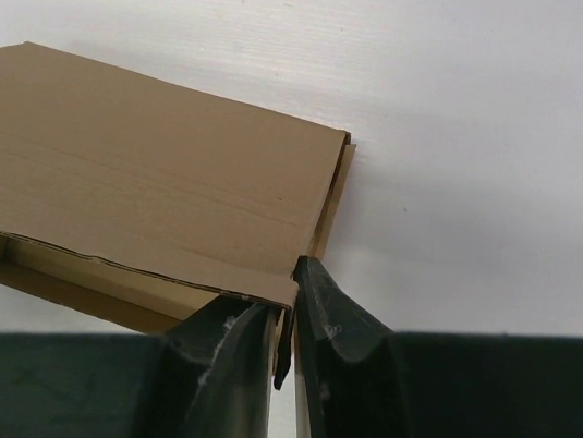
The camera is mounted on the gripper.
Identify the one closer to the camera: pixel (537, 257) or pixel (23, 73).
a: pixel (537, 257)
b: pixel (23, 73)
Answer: b
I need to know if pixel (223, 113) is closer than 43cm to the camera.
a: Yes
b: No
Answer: a
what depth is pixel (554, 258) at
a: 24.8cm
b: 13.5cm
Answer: a
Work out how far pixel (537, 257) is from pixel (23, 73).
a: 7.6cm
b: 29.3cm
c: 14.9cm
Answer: b
